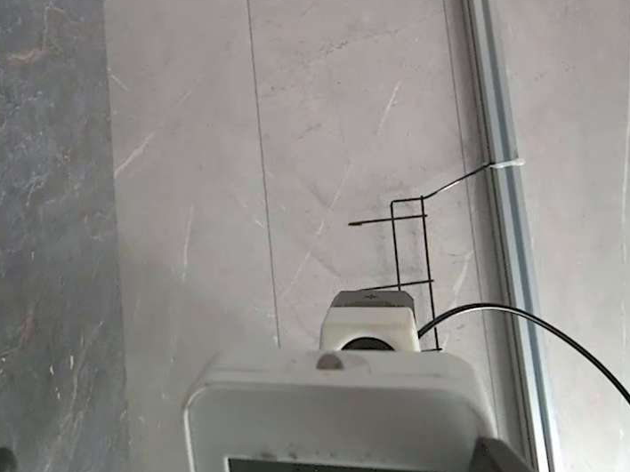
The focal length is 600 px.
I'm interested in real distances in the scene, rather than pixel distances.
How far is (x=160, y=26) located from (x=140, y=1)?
0.041 m

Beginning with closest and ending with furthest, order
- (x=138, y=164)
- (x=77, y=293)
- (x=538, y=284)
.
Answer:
(x=77, y=293) → (x=138, y=164) → (x=538, y=284)

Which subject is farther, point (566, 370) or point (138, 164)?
point (566, 370)

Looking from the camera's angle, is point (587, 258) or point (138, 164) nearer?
point (138, 164)

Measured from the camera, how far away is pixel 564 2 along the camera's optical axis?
787mm

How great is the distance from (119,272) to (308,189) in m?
0.252

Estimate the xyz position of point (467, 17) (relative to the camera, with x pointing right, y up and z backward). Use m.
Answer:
(0.194, 0.269, -0.769)

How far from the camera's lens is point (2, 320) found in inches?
14.45

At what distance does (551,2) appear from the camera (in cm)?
78.4

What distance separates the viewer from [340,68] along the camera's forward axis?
30.08 inches

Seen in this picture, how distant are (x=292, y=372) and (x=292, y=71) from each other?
689 mm

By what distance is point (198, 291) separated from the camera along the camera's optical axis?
2.483 feet

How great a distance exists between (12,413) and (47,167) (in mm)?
177

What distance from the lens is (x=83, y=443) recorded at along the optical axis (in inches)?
20.44

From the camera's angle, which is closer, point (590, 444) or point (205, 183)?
point (205, 183)

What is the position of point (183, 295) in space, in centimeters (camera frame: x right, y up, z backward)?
(-16.9, -6.6, -75.4)

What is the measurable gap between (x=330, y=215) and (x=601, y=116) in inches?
14.40

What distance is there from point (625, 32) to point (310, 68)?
41.2 cm

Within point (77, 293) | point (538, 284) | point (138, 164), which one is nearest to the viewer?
point (77, 293)

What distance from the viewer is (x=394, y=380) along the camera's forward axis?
103 mm

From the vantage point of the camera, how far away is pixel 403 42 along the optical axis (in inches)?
30.31

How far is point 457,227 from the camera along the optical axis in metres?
0.782

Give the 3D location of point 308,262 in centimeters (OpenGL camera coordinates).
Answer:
(-1.3, -2.6, -76.9)
